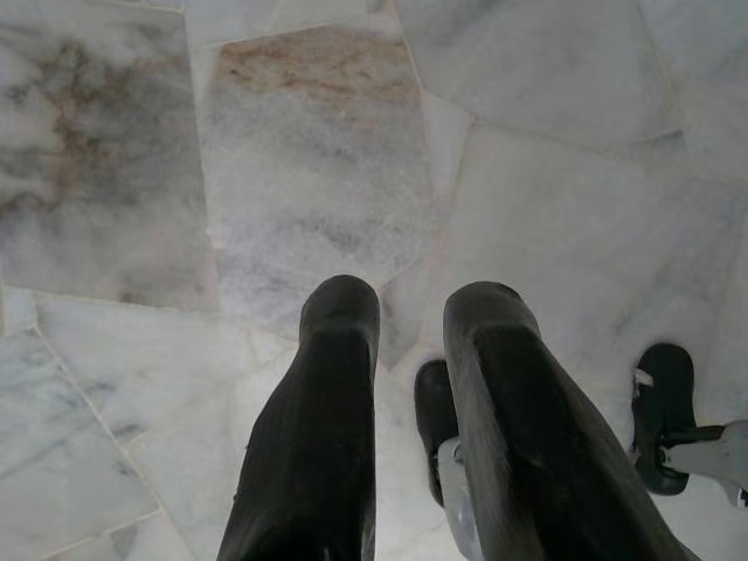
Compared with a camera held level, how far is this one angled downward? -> 87 deg
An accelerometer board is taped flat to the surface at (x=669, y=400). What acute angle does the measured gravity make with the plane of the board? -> 73 deg
